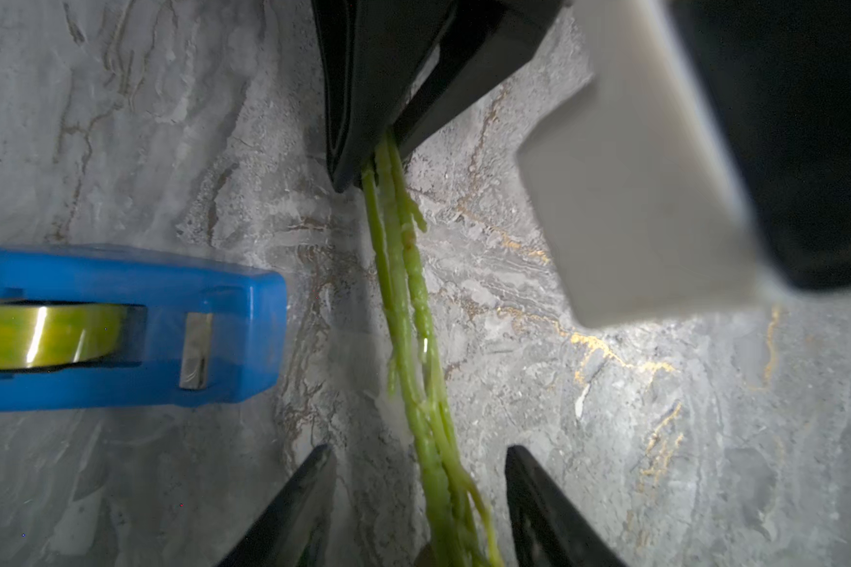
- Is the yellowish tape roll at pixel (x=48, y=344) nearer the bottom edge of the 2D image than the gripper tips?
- no
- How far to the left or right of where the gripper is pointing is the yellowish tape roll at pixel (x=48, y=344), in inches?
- 4.6 in left
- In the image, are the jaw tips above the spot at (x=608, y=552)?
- yes
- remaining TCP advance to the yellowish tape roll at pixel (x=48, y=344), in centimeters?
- 1.7 cm
